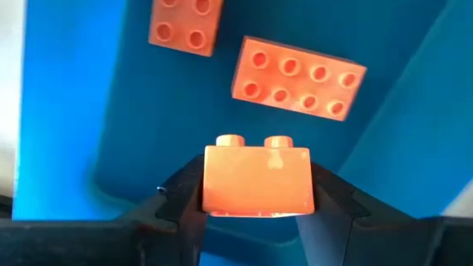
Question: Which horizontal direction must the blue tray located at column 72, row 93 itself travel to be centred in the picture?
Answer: right

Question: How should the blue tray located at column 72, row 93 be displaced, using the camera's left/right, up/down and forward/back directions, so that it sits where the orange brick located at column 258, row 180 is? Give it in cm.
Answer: 8.8 cm right, 3.2 cm down, 5.8 cm back

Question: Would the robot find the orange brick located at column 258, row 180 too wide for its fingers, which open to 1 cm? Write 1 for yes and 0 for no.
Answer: 1

